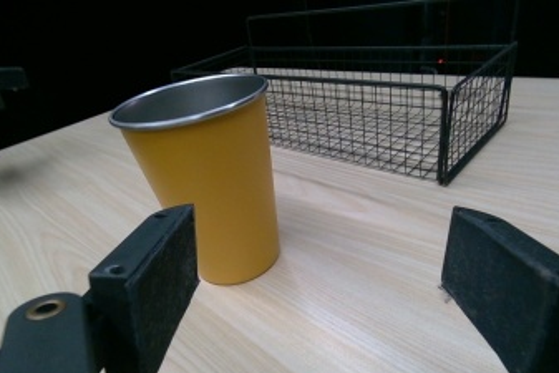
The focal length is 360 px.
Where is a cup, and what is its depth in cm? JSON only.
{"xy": [203, 174], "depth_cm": 17.5}
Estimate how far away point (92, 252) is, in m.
0.284
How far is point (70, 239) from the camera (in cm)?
30.7
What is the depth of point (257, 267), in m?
0.224
